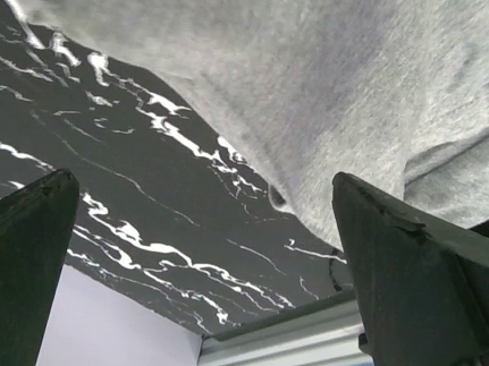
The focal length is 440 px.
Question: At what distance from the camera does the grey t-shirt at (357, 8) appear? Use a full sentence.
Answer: The distance between the lens and the grey t-shirt is 13.9 centimetres.

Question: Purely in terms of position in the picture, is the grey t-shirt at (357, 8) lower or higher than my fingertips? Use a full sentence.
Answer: The grey t-shirt at (357, 8) is higher in the picture.

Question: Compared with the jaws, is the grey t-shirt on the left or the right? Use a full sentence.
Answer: The lateral correction needed for the grey t-shirt is to the right.

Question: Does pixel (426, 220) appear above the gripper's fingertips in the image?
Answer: No.

